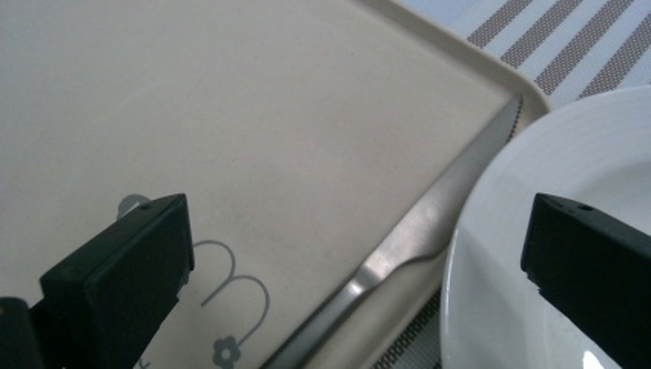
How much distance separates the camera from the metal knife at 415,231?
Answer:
approximately 0.145 metres
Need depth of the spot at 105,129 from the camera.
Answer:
approximately 0.172 metres
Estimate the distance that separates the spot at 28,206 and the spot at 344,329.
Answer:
approximately 0.156 metres
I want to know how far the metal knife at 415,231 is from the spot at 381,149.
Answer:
approximately 0.043 metres
